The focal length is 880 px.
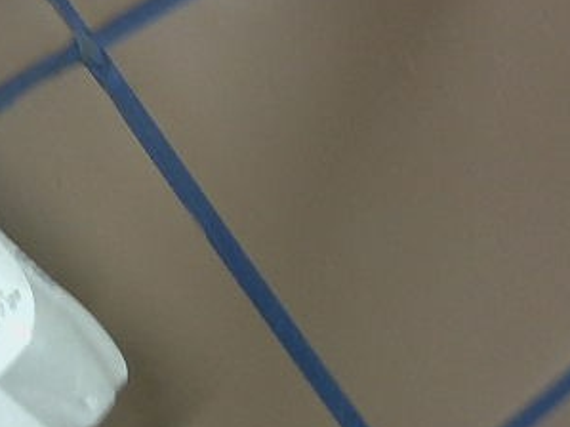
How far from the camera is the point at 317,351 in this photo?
14.68 inches

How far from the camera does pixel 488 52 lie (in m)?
0.415

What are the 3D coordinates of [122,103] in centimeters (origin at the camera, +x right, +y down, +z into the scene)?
(-6.7, -4.5, 36.3)

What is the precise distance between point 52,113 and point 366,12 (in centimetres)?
14.5

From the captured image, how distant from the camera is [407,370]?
0.383 m

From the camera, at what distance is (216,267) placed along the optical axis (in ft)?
1.199

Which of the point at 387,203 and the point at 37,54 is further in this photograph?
the point at 387,203

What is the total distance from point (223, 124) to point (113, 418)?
0.130m

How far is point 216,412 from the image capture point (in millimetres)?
357

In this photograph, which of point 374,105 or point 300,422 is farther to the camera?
point 374,105

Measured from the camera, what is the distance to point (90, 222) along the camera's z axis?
1.158 feet

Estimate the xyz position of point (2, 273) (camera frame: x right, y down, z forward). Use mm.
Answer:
(-92, 19, 280)

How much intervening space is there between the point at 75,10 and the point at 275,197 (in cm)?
11.3

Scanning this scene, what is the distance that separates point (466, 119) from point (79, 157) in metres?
0.173

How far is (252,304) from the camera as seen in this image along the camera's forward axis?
0.368 meters

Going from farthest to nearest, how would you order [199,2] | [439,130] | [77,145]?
1. [439,130]
2. [199,2]
3. [77,145]

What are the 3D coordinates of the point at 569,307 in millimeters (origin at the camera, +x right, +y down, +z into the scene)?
(127, 43, 410)

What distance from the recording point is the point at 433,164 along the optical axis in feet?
1.312

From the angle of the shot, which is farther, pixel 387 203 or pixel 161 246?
pixel 387 203

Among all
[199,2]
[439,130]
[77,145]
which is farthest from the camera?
[439,130]

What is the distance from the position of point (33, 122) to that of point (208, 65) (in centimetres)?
7.7

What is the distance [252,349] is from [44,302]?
0.351 feet

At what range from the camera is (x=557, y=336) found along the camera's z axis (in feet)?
1.332
